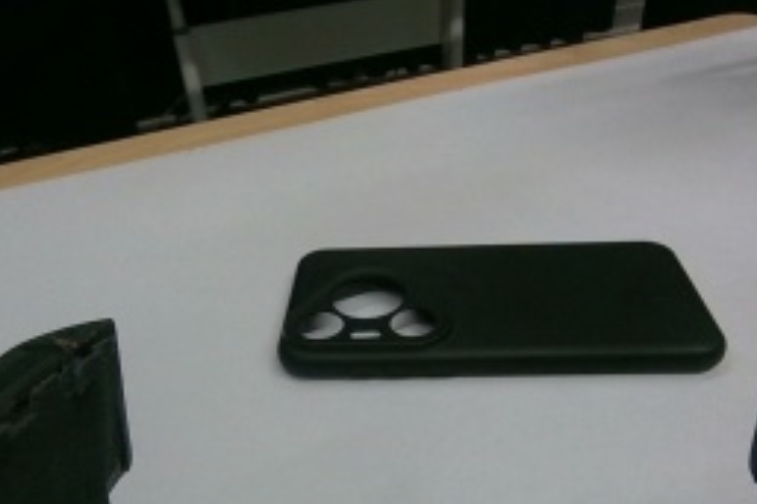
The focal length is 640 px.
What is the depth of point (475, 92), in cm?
46.5
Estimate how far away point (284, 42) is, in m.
1.68
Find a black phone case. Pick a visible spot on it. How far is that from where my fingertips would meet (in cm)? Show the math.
Where the fingertips would meet: pixel (434, 367), depth: about 11.4 cm
Black phone case: pixel (502, 310), depth: about 24.8 cm
Ahead = object depth - fingertip depth = 24.8 - 11.4 = 13.4 cm
Right of the fingertips: about 3.7 cm
Down from the fingertips: about -1.3 cm
Straight-line distance = sqrt(ahead^2 + right^2 + down^2) = sqrt(13.4^2 + 3.7^2 + (-1.3)^2) = 14.0 cm
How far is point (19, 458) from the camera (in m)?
0.07
